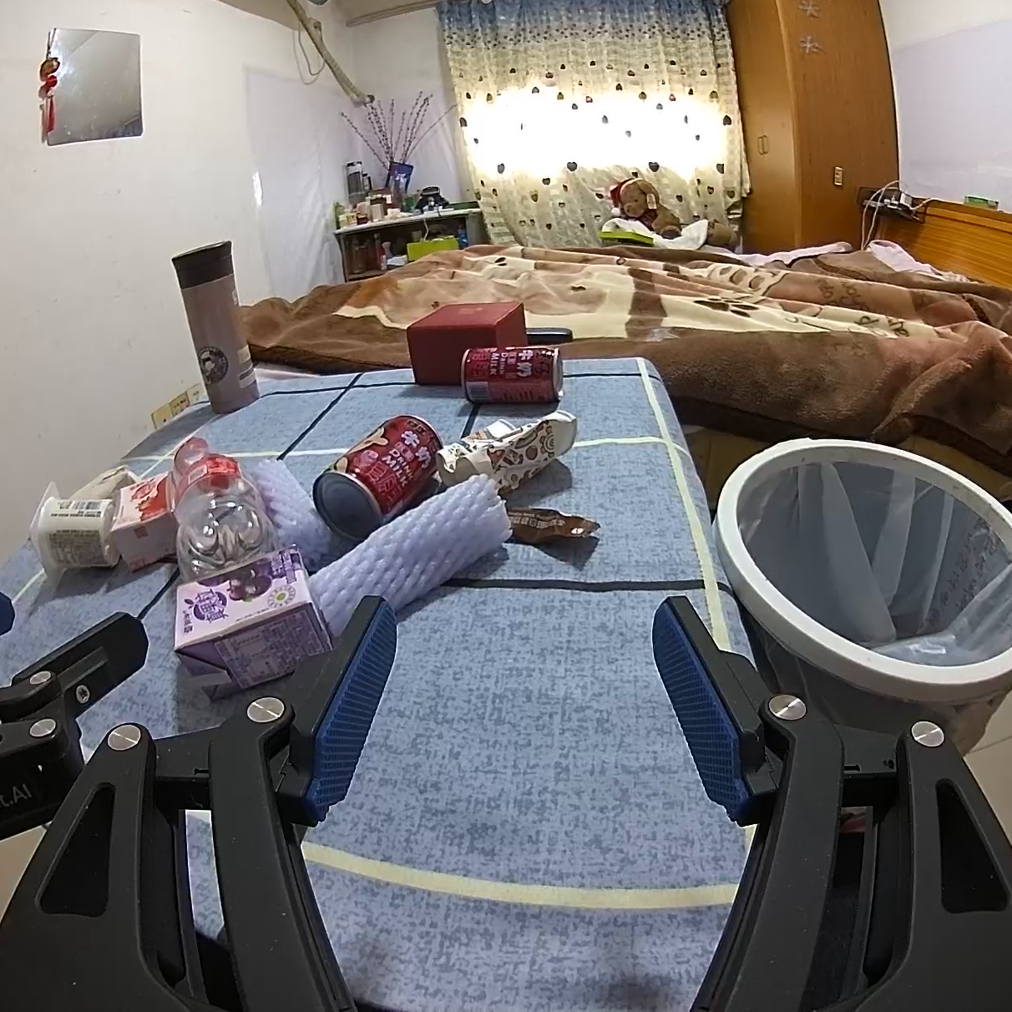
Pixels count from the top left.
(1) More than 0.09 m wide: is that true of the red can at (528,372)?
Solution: No.
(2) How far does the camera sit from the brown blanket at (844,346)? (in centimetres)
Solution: 67.6 cm.
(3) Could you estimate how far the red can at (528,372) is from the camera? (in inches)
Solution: 17.0 in.
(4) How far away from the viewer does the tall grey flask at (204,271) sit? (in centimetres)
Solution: 45.1 cm.
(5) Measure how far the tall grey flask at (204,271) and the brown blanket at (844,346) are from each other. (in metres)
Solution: 0.886 m.
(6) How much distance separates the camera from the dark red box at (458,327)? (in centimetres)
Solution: 48.0 cm.
